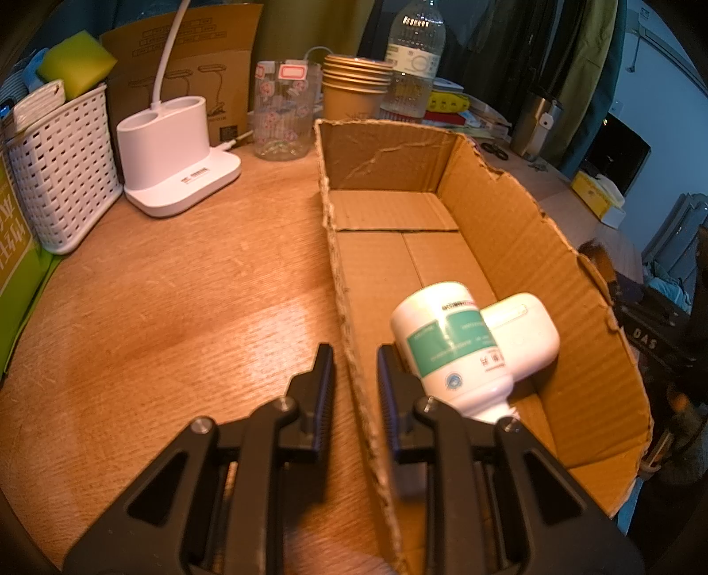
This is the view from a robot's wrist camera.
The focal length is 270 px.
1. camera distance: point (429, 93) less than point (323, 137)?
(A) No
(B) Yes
(A) No
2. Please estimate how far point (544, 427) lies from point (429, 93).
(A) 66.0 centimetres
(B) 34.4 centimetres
(B) 34.4 centimetres
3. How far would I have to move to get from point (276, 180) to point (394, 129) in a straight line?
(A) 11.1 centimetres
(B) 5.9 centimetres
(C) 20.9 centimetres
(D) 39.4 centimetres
(A) 11.1 centimetres
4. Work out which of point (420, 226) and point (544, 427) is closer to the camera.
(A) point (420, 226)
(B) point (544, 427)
(B) point (544, 427)
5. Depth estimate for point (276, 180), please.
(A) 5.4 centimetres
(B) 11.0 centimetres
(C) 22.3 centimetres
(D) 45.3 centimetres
(C) 22.3 centimetres
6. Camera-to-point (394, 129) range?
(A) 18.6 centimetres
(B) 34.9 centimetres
(A) 18.6 centimetres
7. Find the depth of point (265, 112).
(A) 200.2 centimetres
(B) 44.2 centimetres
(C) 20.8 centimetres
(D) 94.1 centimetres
(C) 20.8 centimetres
